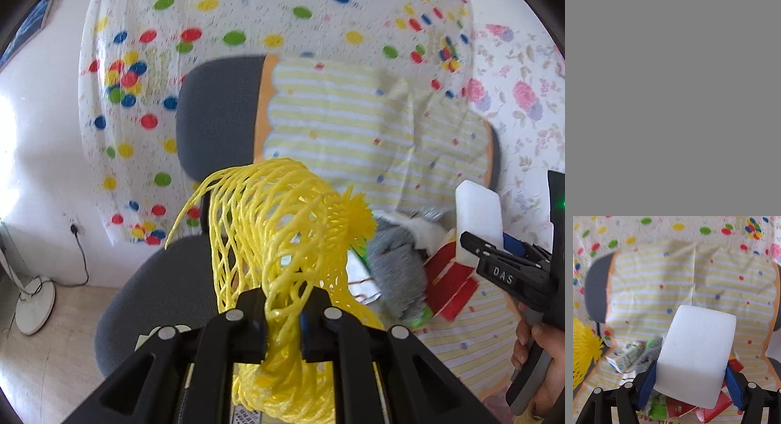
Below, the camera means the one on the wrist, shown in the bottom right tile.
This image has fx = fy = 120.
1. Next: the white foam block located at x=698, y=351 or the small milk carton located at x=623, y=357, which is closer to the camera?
The white foam block.
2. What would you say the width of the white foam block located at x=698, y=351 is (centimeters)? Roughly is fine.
7 cm.
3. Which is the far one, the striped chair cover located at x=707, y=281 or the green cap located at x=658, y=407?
The striped chair cover.
